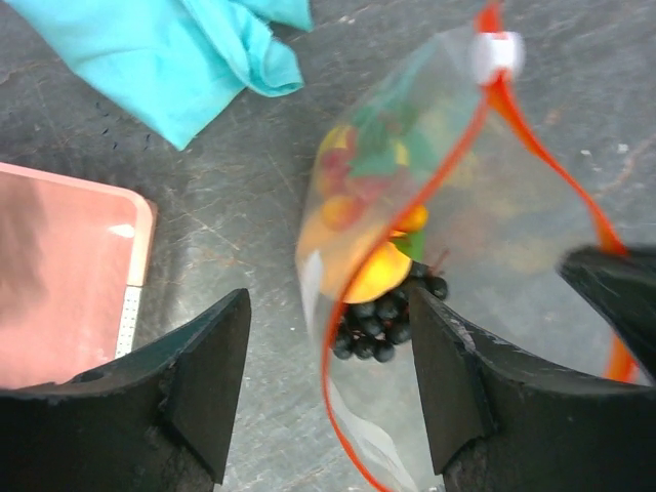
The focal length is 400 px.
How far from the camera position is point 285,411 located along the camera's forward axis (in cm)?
39.4

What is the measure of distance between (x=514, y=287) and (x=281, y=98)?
30.8cm

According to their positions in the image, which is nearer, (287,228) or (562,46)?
(287,228)

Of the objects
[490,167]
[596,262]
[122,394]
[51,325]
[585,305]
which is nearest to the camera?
[122,394]

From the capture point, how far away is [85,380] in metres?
0.073

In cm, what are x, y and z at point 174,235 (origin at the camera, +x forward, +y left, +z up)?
(35.6, 14.3, 0.9)

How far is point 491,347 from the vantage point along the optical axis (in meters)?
0.090

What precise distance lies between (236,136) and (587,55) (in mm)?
374

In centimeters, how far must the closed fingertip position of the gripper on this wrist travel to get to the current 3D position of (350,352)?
18.2

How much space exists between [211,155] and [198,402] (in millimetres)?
298

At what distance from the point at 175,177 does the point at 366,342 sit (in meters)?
0.217

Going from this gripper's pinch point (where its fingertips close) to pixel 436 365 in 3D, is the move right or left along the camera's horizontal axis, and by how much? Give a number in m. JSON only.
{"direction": "right", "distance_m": 0.031}

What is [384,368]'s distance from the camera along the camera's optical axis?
0.410 m

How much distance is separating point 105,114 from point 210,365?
31.7 centimetres

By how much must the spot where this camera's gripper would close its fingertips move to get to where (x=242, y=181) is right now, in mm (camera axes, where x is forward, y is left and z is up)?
(213, 81, 77)

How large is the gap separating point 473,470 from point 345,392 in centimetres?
33.7

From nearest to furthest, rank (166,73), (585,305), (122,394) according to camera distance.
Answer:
(122,394) < (166,73) < (585,305)

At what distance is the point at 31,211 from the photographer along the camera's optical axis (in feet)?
1.082

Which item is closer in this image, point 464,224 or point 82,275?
point 82,275

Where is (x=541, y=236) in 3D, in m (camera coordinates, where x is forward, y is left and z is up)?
(0.429, -0.224, 0.010)

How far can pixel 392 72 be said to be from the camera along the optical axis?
0.379 metres

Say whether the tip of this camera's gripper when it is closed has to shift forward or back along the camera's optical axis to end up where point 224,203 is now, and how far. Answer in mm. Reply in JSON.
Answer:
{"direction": "forward", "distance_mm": 213}

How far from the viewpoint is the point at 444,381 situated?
0.103 metres

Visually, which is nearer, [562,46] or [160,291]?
[160,291]

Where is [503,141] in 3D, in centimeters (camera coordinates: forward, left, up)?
(40.8, -17.4, 10.6)

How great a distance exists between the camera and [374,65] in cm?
37.4

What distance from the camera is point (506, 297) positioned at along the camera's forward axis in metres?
0.429
